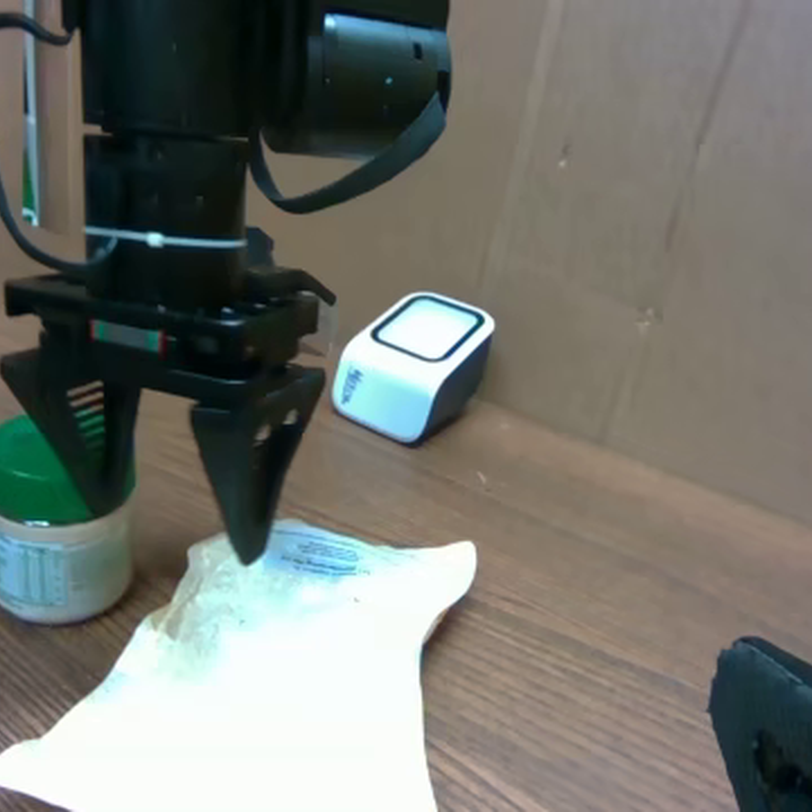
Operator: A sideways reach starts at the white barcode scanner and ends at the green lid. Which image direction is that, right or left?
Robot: Left.
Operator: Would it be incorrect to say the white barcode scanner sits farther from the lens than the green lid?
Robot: No.
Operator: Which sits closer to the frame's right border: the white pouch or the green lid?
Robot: The white pouch.
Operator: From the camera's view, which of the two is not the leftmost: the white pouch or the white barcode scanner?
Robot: The white barcode scanner.
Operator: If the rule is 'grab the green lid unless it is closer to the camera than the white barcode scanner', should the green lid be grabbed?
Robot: No.
